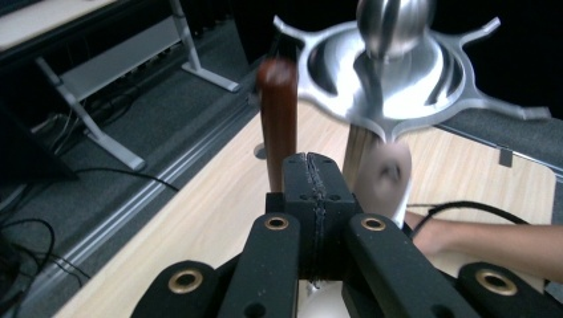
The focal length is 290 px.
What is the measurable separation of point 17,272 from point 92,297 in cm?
109.5

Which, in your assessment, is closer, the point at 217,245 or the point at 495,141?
the point at 217,245

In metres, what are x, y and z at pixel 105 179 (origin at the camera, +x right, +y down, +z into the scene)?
(-0.912, 0.105, 1.483)

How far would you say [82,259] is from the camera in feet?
4.034

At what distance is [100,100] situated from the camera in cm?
189.6

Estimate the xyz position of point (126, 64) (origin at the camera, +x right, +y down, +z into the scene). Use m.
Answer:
(-0.884, -0.543, 1.635)

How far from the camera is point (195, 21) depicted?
2.301 metres

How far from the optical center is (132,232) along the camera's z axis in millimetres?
1288

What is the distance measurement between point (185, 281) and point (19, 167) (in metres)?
1.654

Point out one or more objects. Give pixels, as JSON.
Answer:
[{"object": "dark brown handle", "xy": [278, 119]}]

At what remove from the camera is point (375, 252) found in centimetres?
6.2

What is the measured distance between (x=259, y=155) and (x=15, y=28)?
988 mm

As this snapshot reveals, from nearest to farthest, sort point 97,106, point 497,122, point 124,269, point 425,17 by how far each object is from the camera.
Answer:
point 425,17
point 124,269
point 497,122
point 97,106

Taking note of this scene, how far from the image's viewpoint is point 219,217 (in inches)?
21.07

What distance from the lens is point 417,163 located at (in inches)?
22.98

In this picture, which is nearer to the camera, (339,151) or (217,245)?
(217,245)

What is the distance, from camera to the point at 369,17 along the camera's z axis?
0.117 m

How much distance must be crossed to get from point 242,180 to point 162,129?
1275mm
